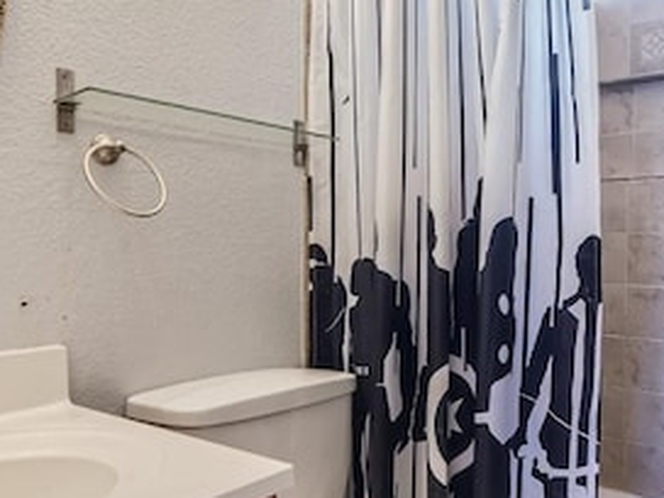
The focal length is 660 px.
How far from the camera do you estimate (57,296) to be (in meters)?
1.20

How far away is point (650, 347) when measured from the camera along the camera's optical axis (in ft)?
6.16

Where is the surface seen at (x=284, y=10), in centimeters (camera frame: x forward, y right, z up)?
(160, -11, 56)

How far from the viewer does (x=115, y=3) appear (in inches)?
50.8

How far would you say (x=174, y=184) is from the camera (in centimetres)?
137

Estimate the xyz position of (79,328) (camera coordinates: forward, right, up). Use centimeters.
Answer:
(122, -44, -14)

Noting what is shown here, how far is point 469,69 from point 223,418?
2.82ft

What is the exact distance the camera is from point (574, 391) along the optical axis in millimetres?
1215

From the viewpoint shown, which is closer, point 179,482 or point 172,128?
point 179,482

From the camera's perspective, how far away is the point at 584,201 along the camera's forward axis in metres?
1.21

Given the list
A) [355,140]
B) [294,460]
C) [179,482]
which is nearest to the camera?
[179,482]

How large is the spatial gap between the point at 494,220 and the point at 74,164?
2.60 feet

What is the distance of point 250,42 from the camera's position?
1.52 m

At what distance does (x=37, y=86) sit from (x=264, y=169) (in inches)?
20.1

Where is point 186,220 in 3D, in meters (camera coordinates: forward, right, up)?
(1.39, -0.29, 0.06)

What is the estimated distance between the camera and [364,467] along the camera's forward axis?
1505 millimetres

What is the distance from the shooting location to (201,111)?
140 cm

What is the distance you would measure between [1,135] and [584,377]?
1.10m

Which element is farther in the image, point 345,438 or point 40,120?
point 345,438

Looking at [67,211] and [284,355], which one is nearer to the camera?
[67,211]

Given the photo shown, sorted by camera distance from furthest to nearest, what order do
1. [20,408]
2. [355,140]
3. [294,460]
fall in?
[355,140] > [294,460] > [20,408]

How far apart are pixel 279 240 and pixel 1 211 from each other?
61 centimetres

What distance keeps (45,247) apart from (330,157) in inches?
27.5
